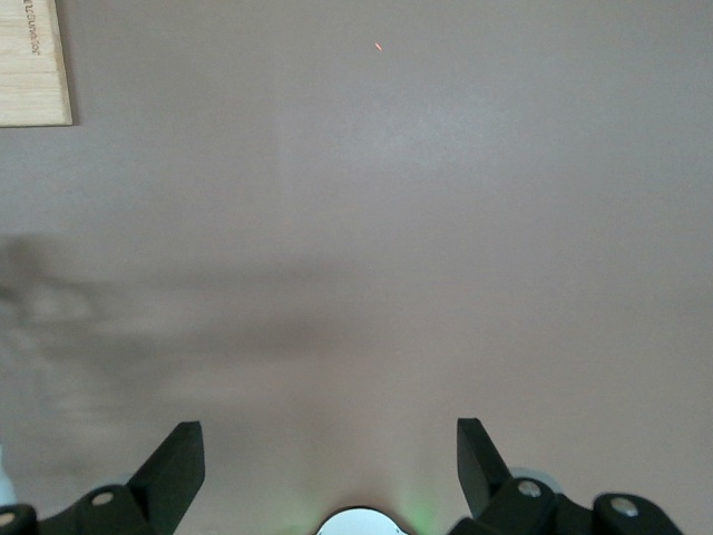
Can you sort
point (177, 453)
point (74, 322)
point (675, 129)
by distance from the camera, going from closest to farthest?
point (177, 453), point (675, 129), point (74, 322)

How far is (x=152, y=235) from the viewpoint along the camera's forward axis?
0.605 m

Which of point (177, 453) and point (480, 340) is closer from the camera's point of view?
point (177, 453)

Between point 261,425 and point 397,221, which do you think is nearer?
point 397,221

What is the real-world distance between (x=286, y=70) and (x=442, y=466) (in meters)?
0.627

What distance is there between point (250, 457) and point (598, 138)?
694 mm

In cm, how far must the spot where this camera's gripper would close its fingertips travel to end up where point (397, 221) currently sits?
46.3

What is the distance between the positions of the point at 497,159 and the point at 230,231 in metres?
0.384

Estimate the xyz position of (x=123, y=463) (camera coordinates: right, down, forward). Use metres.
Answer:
(-0.371, 0.305, 0.671)

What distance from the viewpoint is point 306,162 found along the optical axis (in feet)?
1.931

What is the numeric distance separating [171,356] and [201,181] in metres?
0.263

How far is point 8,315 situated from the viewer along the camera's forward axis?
625 mm

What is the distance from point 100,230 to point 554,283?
0.652m

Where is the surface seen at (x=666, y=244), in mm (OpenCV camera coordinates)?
(443, -35, 615)

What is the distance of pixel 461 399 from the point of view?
65.6cm

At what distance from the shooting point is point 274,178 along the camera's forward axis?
0.592 metres

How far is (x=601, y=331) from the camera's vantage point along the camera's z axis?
0.639m

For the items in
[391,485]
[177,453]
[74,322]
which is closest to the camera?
[177,453]

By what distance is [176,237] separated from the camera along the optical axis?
1.988 feet

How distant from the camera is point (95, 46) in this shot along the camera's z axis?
1.824 feet

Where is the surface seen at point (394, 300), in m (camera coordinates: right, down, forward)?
(0.052, 0.045, 0.626)

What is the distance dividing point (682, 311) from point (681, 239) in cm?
10.9

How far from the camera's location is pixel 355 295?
2.049ft

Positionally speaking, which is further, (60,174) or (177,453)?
(60,174)

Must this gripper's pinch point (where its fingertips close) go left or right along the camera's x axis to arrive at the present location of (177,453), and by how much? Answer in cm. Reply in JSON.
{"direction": "left", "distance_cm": 4.4}

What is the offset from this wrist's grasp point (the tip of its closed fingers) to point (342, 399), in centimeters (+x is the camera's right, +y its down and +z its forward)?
(-1.5, 13.8, 49.1)

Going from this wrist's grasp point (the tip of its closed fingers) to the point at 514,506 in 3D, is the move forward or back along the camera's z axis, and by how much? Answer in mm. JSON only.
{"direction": "back", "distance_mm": 67}
